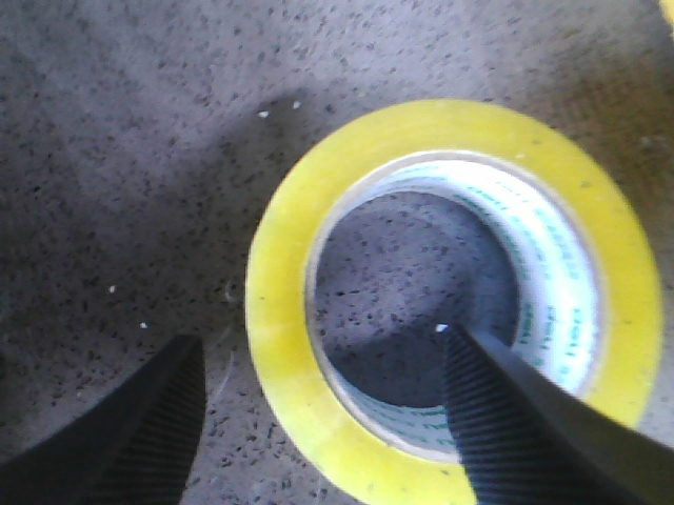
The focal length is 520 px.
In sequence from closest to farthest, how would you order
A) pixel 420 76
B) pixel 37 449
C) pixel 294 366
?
pixel 37 449, pixel 294 366, pixel 420 76

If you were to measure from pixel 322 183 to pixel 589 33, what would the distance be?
13.5 cm

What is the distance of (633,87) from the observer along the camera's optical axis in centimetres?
20.1

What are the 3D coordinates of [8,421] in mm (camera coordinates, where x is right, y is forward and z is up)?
(-111, 176, -65)

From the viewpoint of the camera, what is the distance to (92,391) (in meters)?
0.178

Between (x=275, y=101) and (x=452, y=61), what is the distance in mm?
71

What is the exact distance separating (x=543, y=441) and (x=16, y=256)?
7.03 inches

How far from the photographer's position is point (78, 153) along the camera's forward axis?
187 millimetres

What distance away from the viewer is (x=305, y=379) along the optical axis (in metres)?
0.134

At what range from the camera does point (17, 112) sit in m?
0.187

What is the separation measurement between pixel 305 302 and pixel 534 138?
0.258 feet

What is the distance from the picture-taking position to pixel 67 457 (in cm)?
6.9

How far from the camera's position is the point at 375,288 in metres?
0.188

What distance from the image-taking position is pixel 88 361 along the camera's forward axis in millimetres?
179

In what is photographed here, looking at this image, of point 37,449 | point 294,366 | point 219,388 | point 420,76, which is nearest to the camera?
point 37,449

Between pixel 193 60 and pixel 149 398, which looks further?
pixel 193 60

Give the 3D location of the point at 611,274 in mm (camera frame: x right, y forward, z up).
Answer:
(75, 142, -12)

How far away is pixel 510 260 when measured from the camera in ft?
0.603

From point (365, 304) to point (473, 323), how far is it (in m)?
0.039

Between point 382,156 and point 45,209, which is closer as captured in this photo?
point 382,156

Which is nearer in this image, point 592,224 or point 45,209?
point 592,224

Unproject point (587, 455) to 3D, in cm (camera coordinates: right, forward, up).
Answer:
(3.2, 6.7, -2.9)

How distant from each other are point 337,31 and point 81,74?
9.7 centimetres
